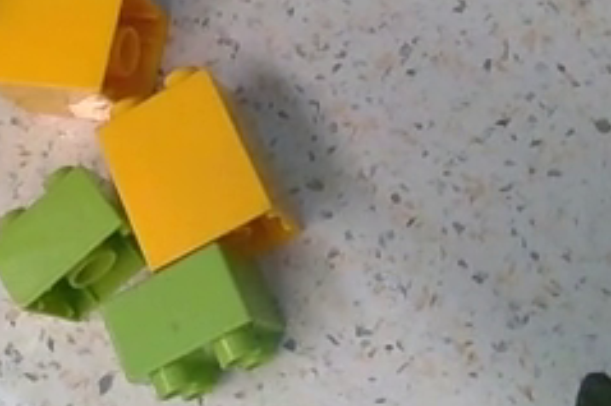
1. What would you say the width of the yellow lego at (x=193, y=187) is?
3.2 centimeters
